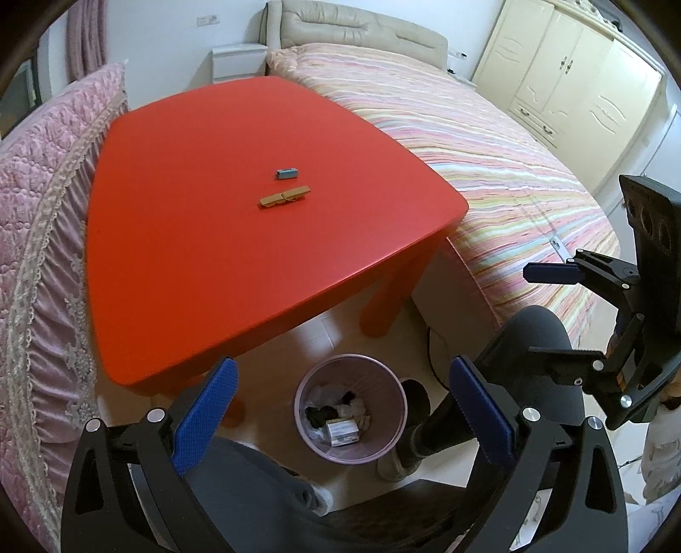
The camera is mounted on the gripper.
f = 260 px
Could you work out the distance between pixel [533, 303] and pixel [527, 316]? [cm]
Somewhere around 13.2 centimeters.
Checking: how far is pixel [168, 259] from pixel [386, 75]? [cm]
roughly 152.4 centimeters
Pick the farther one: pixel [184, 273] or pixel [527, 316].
Pixel [527, 316] is the farther one.
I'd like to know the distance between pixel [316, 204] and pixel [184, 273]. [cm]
Roughly 16.6 centimeters.
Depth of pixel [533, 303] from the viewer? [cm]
I'd estimate 39.5 centimeters.
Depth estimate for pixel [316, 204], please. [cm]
Roughly 29.7 centimeters from the viewpoint.
